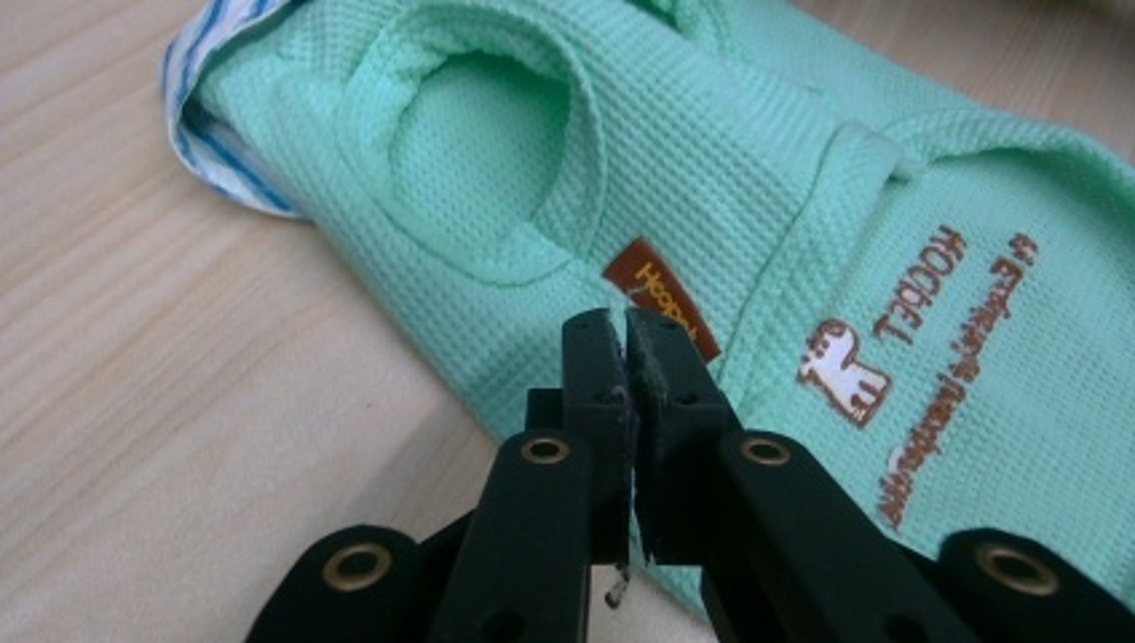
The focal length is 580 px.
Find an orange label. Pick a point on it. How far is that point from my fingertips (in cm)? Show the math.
Where the fingertips would meet: pixel (620, 354), depth ≈ 11.2 cm
Orange label: pixel (662, 296), depth ≈ 11.1 cm
Ahead = object depth - fingertip depth = 11.1 - 11.2 = -0.1 cm
Right of the fingertips ≈ 0.8 cm
Down from the fingertips ≈ -1.1 cm
Total distance = sqrt(ahead^2 + right^2 + down^2) = sqrt((-0.1)^2 + 0.8^2 + (-1.1)^2) = 1.4 cm
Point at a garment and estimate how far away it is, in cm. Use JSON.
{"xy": [750, 172], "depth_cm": 10.4}
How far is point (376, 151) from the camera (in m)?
0.11
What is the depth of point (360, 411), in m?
0.12
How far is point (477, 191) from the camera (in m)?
0.12
